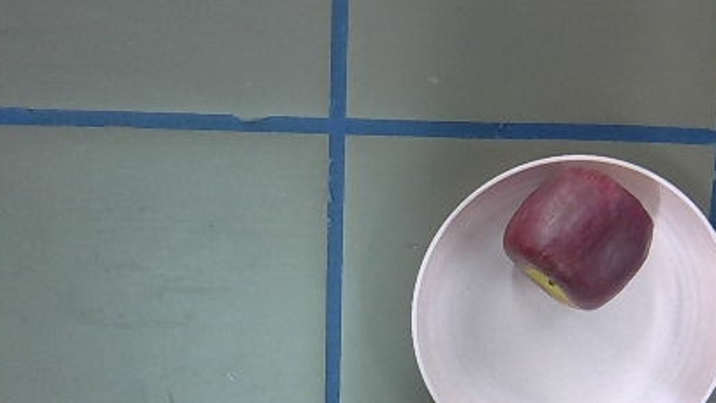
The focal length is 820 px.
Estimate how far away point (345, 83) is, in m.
0.496
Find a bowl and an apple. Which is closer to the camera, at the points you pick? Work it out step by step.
Bowl: pixel (562, 389), depth: about 52.5 cm
Apple: pixel (581, 233), depth: about 43.9 cm
Compare the depths: 43.9 < 52.5
Closer: apple
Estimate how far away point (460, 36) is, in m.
0.491
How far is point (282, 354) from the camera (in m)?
0.527
